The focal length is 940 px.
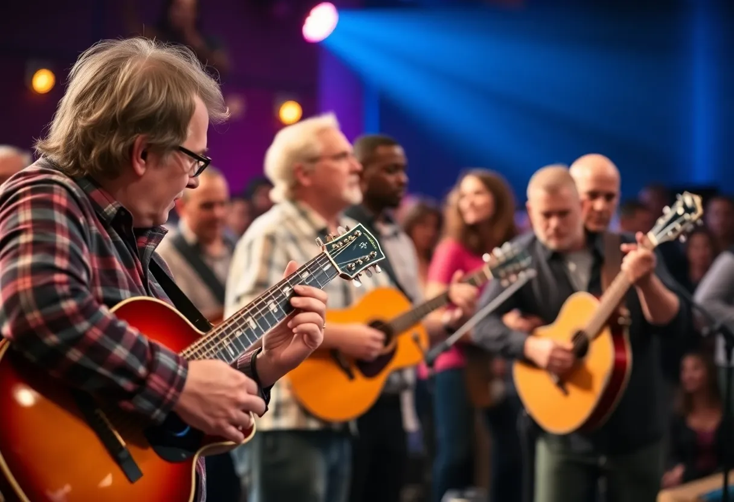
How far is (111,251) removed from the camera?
206 cm

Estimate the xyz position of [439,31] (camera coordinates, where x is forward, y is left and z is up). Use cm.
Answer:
(1194, -93, 281)

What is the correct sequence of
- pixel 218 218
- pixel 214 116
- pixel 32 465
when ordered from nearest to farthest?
pixel 32 465, pixel 214 116, pixel 218 218

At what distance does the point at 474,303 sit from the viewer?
454 cm

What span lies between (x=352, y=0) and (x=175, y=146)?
9.38m

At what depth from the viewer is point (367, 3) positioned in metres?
11.3

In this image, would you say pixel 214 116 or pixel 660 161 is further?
pixel 660 161

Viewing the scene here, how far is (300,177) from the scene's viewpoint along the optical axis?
4301mm

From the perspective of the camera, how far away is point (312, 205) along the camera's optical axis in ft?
14.1

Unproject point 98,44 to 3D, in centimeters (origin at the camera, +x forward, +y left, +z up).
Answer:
(229, 66, 50)

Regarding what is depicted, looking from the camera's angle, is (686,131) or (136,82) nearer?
(136,82)

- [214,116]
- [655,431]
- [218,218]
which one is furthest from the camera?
[218,218]

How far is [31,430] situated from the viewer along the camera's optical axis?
1.93m

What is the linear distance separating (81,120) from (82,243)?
0.31 meters

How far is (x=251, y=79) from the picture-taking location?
10023 millimetres

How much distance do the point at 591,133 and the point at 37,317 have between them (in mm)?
11078

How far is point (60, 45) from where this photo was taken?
8.38m

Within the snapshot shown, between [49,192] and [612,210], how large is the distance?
2.85 meters

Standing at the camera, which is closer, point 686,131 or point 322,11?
point 322,11

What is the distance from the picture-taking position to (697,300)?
16.6ft

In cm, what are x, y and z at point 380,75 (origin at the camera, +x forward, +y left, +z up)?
(1183, -17, 222)

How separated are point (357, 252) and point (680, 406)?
449cm

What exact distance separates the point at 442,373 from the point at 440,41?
23.0 ft
